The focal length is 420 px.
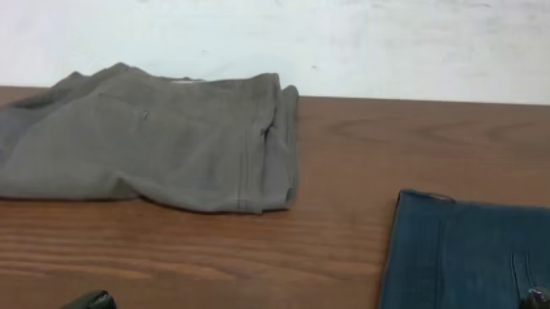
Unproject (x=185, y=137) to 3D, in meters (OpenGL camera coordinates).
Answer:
(-0.089, 0.017, -0.445)

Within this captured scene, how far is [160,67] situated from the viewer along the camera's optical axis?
1.964 ft

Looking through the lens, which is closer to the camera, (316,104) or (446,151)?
(446,151)

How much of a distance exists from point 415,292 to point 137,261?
0.696ft

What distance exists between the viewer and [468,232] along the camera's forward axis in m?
0.348

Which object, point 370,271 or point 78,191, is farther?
point 78,191

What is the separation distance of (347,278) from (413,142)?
236mm

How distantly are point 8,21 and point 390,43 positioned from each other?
49.8cm

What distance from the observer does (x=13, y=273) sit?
12.93 inches

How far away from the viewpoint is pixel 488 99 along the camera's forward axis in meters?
0.591

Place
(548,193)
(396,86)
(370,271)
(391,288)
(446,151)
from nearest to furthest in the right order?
(391,288)
(370,271)
(548,193)
(446,151)
(396,86)

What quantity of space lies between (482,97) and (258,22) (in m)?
0.336

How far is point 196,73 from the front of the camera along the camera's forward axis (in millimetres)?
601

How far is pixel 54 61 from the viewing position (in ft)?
1.992

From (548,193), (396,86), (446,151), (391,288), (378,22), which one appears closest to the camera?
(391,288)

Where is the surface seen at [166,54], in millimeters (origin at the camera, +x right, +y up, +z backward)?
(-144, 135, -590)

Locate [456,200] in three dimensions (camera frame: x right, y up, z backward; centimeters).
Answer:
(17.8, -4.5, -39.6)

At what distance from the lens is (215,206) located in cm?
37.7

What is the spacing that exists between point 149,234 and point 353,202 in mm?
184

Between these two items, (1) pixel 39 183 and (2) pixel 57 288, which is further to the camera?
(1) pixel 39 183

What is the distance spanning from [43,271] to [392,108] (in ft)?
1.455

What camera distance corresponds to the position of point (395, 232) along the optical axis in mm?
352

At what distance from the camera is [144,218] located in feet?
1.249
